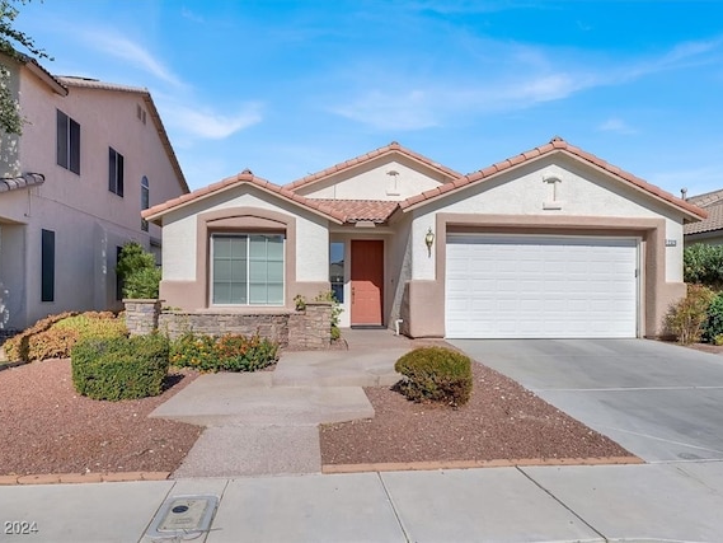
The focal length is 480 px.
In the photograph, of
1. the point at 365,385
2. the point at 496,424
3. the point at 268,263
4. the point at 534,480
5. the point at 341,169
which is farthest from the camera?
the point at 341,169

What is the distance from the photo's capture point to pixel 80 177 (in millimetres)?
14501

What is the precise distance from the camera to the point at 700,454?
494cm

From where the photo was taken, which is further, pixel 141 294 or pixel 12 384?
pixel 141 294

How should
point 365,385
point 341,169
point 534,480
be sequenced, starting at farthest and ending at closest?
1. point 341,169
2. point 365,385
3. point 534,480

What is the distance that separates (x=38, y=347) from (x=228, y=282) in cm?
385

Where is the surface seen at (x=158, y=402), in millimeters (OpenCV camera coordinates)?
(-2785, 1794, 6605)

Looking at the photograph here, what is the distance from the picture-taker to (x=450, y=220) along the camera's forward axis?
37.7ft

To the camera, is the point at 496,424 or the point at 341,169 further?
the point at 341,169

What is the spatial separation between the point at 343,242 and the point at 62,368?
24.6ft

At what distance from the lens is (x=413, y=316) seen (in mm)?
11318

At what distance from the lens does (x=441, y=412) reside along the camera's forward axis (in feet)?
19.9

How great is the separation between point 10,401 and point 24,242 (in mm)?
6732

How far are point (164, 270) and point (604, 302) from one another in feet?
35.4

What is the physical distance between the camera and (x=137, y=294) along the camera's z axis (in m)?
11.6

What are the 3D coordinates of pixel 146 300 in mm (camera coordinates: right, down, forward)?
(-4499, 612, 10106)

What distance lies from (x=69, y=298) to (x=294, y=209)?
24.9ft

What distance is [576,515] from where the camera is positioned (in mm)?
3693

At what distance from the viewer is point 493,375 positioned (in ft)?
26.3

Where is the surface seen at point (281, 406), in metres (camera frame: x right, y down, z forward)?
(-1.05, 1.78, 6.32)

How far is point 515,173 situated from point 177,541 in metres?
10.7

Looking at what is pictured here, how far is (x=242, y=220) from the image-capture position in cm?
1110

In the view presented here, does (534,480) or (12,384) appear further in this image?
(12,384)
